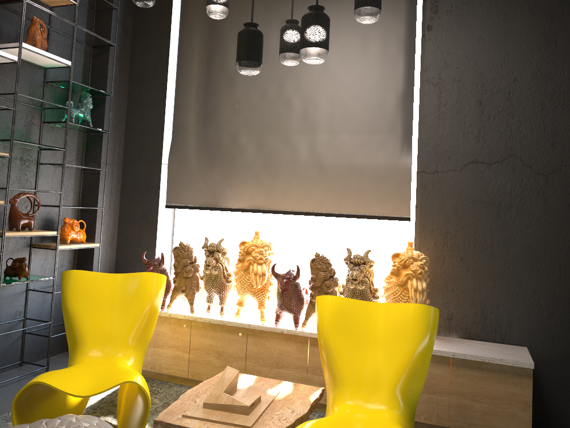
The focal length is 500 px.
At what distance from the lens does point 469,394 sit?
10.3ft

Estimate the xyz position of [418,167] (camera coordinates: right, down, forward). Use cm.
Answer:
(102, -36, 383)

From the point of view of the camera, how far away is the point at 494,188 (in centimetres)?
345

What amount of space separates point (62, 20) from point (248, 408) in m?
3.51

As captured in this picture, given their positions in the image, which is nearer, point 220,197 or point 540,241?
point 540,241

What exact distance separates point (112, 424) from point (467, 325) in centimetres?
236

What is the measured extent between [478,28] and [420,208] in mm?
1331

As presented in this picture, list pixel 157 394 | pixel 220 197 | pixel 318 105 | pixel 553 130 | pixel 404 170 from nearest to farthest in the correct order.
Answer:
pixel 553 130, pixel 157 394, pixel 404 170, pixel 318 105, pixel 220 197

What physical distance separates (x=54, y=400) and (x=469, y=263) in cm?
274

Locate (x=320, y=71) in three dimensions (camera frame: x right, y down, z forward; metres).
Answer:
(0.30, -1.18, 4.11)

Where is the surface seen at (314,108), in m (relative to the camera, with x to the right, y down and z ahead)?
(0.25, -0.87, 4.12)

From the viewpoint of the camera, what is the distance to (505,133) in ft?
11.2

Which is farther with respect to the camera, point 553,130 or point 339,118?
point 339,118

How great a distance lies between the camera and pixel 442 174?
357 cm

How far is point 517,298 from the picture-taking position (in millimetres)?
3399

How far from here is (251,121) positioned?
4308 mm

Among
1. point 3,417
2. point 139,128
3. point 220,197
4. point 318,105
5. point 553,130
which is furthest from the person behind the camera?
point 139,128

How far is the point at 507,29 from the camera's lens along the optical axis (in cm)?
343

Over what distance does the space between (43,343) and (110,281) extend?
4.85ft

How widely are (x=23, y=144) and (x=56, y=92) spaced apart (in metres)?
0.64

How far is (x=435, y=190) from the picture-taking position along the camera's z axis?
3.58 meters

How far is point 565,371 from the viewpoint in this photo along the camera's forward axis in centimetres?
330

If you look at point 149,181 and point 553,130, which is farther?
point 149,181
